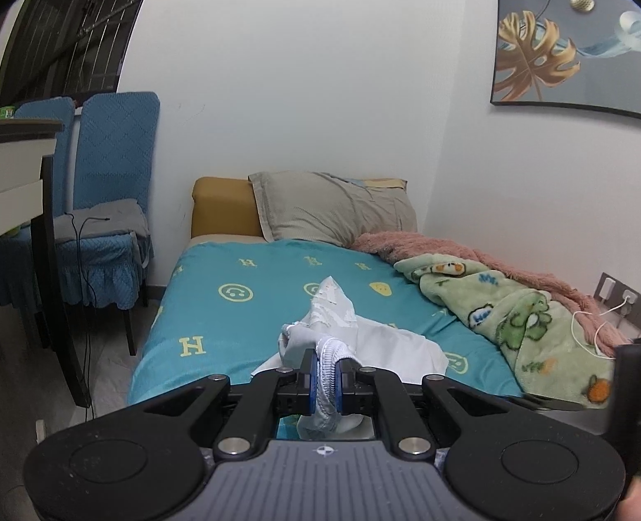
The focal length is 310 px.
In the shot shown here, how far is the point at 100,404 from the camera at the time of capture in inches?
25.89

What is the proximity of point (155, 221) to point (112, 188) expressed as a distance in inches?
9.61

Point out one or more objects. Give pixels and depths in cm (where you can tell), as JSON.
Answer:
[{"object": "grey pillow", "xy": [335, 211], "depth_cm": 112.1}, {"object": "white cotton garment", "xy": [339, 346]}, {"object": "blue-covered chairs", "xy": [112, 167], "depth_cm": 99.5}]

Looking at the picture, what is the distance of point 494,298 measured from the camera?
720 mm

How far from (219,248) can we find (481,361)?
0.76 metres

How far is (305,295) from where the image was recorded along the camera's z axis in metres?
0.70

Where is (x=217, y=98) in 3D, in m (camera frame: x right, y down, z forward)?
(-0.414, -0.658, 1.075)

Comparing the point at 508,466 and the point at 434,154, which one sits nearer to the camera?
the point at 508,466

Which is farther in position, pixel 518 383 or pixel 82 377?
pixel 82 377

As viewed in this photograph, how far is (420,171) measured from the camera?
1428 millimetres

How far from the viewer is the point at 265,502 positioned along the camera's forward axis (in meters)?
0.04

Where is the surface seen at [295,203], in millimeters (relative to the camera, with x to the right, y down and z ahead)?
(-88, -202, 1079)

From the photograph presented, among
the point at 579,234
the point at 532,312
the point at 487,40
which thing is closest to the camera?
the point at 532,312

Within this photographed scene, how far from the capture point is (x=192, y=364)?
16.22 inches

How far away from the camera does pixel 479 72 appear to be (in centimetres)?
112.8

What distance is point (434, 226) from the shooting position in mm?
1489

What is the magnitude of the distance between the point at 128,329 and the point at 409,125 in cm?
145.3

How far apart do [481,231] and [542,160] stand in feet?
1.38
